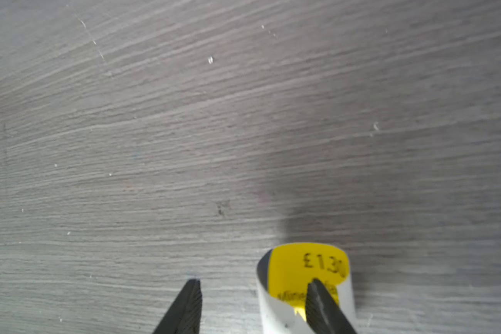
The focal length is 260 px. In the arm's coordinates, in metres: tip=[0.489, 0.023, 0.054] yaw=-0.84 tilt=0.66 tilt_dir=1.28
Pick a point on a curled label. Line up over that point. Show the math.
Curled label: pixel (301, 262)
Going straight down, the gripper lands at: (259, 291)
Offset right in the picture: about 0.014 m
Offset up in the picture: about 0.008 m
Picture right, in the arm's axes = (cos(yaw), sin(yaw)) = (cos(-0.84), sin(-0.84)) = (0.667, -0.745)
Picture up, in the arm's axes = (-sin(yaw), cos(yaw)) = (0.745, 0.667)
Move = offset right * picture right + offset up * picture up = 0.014 * (0.667, -0.745) + 0.008 * (0.745, 0.667) = (0.015, -0.005) m
Goal = tip + move = (0.489, 0.023) + (0.015, -0.005) = (0.504, 0.018) m
Distance to move = sqrt(0.015^2 + (-0.005)^2) = 0.016 m
Lined up already (within 0.02 m)? 0.016 < 0.02, so yes
